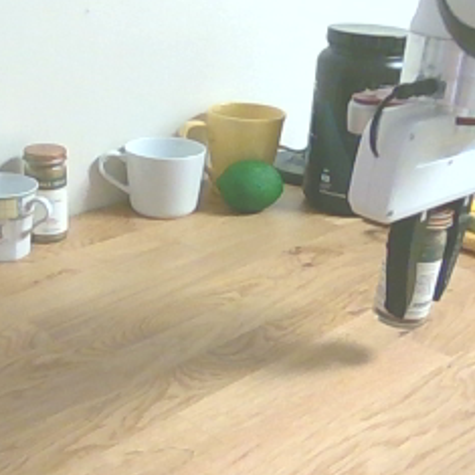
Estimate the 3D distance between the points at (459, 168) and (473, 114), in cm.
4.7
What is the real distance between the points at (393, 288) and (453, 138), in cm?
13.4
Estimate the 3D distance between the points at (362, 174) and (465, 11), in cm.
14.8
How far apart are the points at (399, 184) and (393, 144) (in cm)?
3.2
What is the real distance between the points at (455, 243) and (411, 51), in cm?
17.4
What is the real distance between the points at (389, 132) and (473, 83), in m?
0.073
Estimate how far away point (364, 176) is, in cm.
57.1
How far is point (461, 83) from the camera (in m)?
0.564
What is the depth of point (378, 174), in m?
0.562
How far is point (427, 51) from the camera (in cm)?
57.2
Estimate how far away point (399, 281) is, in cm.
65.5
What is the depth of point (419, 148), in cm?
57.4
